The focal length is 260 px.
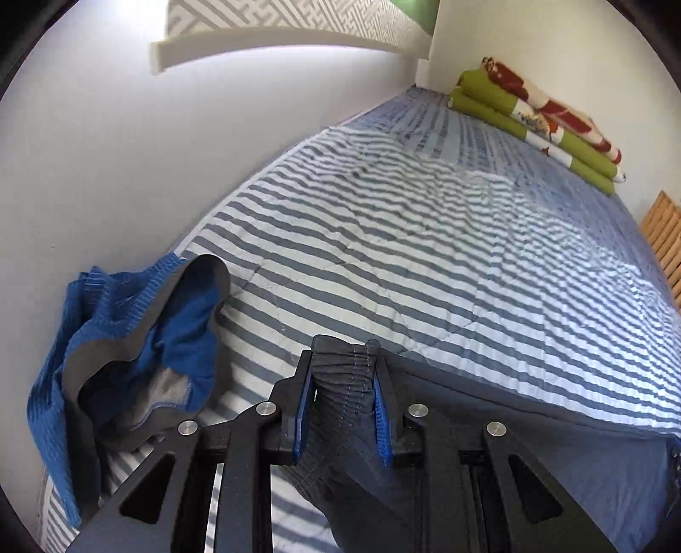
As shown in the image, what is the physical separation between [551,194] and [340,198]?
607mm

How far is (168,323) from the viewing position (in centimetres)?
18.8

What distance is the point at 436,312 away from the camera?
24.8 cm

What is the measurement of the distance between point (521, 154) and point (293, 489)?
1037mm

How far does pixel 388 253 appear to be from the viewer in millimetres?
291

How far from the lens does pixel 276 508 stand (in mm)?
139

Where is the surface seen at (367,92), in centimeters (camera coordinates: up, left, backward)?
(61.1, -7.6, -64.0)

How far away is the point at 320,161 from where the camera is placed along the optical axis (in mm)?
408

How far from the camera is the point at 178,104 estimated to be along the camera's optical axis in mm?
193

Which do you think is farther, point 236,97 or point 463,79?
point 463,79

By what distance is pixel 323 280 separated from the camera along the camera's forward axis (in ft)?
0.86

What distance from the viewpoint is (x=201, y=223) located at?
0.29m

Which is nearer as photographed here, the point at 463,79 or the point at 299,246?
the point at 299,246

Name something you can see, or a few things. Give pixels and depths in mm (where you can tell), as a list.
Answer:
- striped quilt (425, 234): 316 mm
- wall (128, 149)

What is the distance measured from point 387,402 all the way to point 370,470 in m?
0.07

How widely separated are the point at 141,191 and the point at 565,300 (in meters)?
0.54

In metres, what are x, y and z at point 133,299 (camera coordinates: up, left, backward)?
(-0.009, 0.210, -0.204)

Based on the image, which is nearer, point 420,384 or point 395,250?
point 420,384
